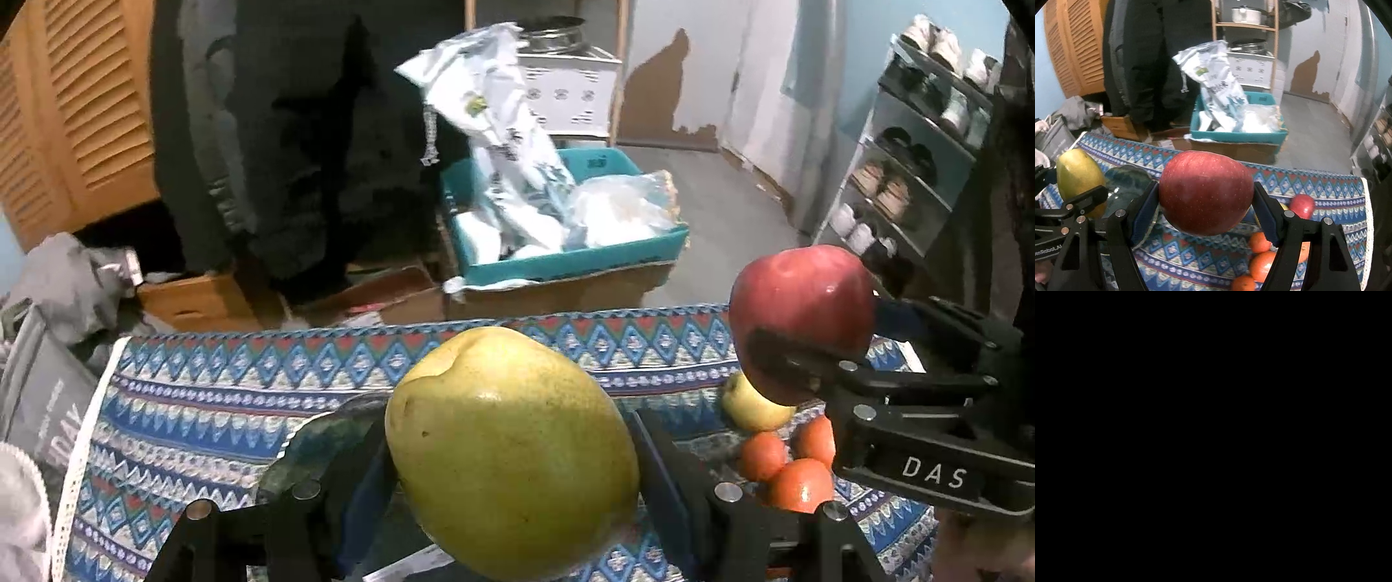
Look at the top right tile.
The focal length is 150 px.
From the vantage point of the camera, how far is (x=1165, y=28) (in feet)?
1.32

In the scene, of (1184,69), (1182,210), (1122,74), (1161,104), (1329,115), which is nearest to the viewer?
(1182,210)

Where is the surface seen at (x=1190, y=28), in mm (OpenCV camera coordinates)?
(-85, -485, 464)

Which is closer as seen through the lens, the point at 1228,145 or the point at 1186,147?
the point at 1228,145

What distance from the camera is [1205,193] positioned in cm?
8.0

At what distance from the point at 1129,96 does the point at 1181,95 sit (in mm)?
225

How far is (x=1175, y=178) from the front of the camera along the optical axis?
0.09m

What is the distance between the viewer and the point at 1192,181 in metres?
0.08

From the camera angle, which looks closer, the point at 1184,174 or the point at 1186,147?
the point at 1184,174

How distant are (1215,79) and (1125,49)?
1.230 ft

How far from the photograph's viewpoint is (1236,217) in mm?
88

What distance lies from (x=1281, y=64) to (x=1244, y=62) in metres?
0.45

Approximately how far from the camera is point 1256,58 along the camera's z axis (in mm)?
557

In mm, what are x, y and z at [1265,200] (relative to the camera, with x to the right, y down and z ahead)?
(33, 34, 83)

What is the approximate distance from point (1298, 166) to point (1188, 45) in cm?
87.3

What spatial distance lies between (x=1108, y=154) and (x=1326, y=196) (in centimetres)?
68.6

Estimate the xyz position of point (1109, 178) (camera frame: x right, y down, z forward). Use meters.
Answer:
(-0.284, 0.091, 0.326)

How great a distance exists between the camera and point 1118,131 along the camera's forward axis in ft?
2.93

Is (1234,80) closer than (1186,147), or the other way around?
(1234,80)

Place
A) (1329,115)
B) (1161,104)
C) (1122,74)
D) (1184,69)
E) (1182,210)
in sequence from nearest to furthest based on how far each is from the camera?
1. (1182,210)
2. (1184,69)
3. (1122,74)
4. (1161,104)
5. (1329,115)

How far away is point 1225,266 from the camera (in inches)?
8.66

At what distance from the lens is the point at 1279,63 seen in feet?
2.73

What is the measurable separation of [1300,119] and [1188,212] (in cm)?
132.4
